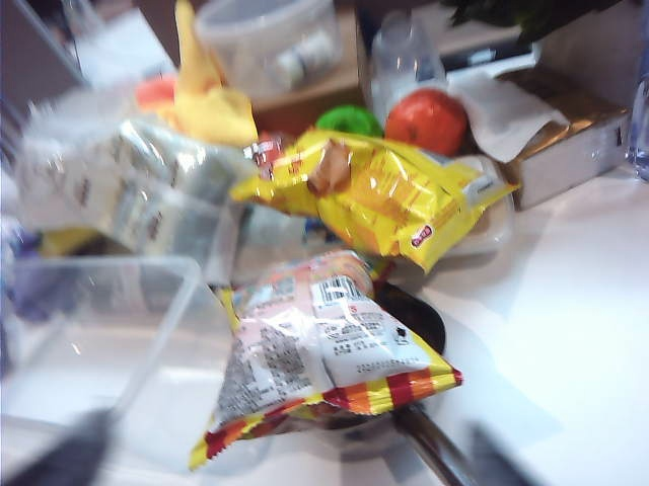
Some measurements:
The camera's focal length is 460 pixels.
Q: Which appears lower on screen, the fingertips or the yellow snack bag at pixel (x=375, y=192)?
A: the fingertips
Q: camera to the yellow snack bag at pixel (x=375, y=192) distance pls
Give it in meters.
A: 0.34m
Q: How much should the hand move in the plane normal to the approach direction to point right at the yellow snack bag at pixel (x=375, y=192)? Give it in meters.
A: right 0.04m / down 0.06m
